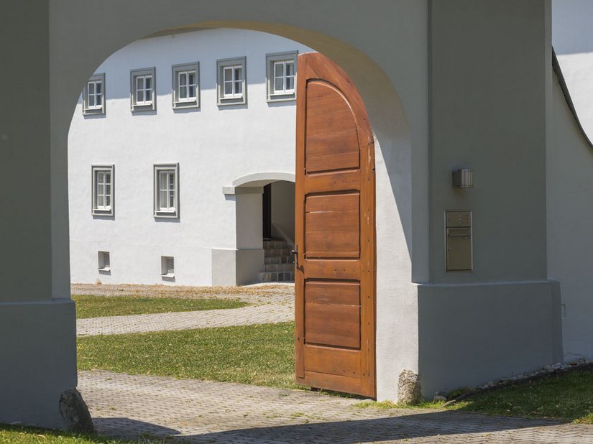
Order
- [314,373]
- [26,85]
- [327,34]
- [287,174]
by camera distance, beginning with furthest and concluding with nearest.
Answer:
[287,174], [314,373], [327,34], [26,85]

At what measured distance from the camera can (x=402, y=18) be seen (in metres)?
9.20

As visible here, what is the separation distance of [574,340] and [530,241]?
5.28 ft

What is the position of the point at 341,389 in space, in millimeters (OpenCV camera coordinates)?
(435, 1613, 9945)

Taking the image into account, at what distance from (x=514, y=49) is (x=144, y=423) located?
5067 millimetres

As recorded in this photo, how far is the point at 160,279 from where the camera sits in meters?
27.9

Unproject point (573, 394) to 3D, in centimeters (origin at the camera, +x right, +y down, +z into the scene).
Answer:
(247, 154, 923)

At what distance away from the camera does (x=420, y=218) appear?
9375 millimetres

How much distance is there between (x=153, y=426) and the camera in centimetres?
803

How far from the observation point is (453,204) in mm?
9617

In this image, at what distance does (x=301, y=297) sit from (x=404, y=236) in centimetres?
154

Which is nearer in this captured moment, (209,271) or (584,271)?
(584,271)

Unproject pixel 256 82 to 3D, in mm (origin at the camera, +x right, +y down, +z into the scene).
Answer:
(-966, -3398, 25281)

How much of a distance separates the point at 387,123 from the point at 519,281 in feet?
6.93

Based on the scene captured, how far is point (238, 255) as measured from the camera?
25688 millimetres

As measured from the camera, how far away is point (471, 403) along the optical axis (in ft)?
29.8

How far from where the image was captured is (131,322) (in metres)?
17.7

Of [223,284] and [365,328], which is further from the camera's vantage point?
[223,284]

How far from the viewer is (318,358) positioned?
1020 cm

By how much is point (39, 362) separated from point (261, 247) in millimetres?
19188

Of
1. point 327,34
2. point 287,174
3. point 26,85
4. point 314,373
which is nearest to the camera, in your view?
point 26,85

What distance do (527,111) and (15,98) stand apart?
17.5 ft

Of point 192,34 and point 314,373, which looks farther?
point 192,34
